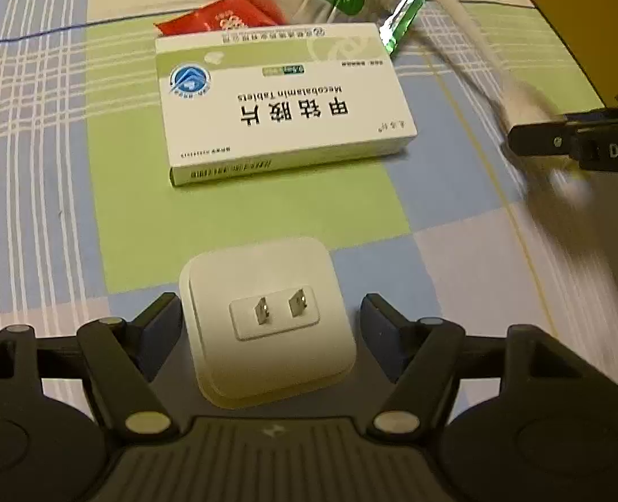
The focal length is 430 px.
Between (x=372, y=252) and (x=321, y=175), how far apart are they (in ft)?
0.15

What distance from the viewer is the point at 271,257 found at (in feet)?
0.50

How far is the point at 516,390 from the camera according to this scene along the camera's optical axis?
0.07 meters

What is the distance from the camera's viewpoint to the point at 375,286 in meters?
0.20

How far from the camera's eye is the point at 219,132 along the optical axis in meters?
0.17

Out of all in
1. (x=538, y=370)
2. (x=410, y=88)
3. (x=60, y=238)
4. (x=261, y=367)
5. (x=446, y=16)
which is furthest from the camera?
(x=446, y=16)

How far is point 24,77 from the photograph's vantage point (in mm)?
187

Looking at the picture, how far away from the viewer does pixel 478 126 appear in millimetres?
244

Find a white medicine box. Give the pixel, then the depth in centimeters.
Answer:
[281,110], 18.3 centimeters

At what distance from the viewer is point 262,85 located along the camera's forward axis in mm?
182

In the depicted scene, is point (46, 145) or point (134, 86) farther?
point (134, 86)

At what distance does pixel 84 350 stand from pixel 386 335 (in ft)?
0.27

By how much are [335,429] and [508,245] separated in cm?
19.2

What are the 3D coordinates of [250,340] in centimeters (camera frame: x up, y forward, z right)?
(-3.0, 14.1, -1.9)

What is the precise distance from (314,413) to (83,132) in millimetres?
172

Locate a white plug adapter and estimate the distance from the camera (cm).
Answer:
(267, 326), 14.3 cm

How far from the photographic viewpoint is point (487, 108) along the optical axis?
0.25 m

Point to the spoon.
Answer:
(469,24)

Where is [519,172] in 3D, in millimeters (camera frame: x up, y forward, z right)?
(45, 240, 132)

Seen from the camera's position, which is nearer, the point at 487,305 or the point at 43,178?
the point at 43,178
